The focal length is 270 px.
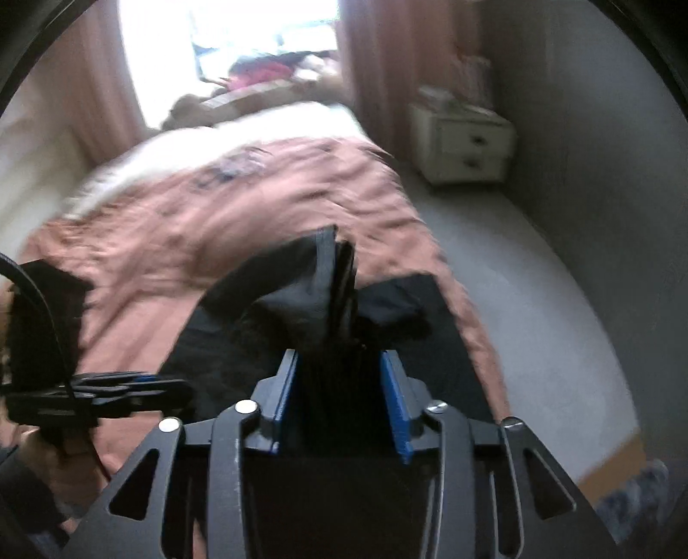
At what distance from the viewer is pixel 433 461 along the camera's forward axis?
2.49 inches

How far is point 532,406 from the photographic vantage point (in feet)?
1.921

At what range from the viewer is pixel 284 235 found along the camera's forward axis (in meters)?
0.316

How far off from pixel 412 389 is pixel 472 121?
140.0cm

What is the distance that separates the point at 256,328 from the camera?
146mm

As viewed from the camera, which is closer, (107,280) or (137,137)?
(107,280)

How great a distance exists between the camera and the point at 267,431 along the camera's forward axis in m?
0.069

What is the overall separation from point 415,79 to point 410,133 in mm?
319

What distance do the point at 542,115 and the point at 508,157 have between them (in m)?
0.332

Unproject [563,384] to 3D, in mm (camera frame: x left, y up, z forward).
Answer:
(-689, -278, 606)

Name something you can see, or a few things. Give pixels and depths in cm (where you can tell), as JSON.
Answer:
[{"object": "white nightstand", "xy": [465, 145], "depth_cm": 109.8}, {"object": "pants", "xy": [300, 296]}, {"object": "window", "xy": [257, 51]}]

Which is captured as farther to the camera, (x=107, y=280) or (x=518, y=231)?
(x=518, y=231)

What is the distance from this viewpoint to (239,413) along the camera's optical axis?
72mm

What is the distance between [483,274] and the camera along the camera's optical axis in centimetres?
93.2

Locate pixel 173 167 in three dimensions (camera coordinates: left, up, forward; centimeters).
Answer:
(45.9, 34.8, 58.3)

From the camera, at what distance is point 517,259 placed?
0.970 m

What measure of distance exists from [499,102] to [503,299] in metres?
1.149

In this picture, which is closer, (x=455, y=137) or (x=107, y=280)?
(x=107, y=280)
